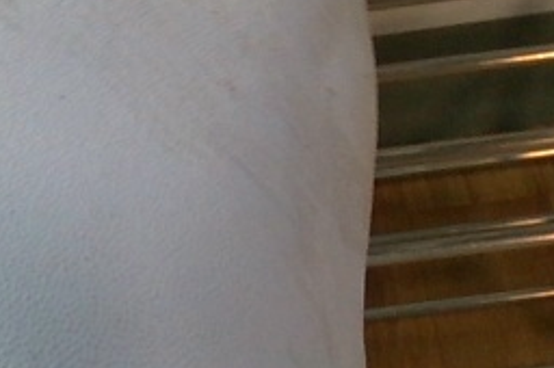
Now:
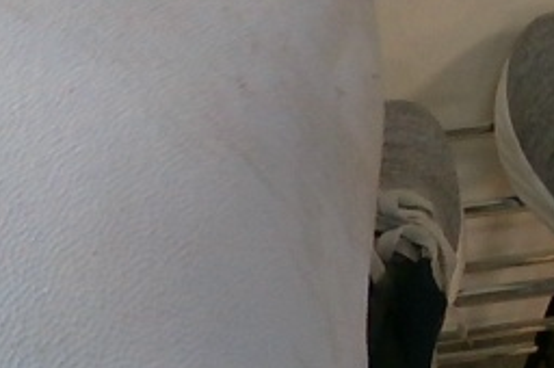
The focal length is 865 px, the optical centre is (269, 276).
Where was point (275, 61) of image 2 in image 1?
[267, 60]
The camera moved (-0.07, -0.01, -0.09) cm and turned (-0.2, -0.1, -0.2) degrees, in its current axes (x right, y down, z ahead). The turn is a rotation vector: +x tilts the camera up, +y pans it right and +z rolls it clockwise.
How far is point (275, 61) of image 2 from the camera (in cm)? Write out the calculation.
Match in image 1: (267, 60)
Lens distortion: small
Corrected for the turn = (267, 60) rotated by (0.2, 0.1, 0.2) degrees = (269, 57)
Disparity in x = 269 − 275 = -6 px, too small to triangulate
Depth ≈ 8.5 cm
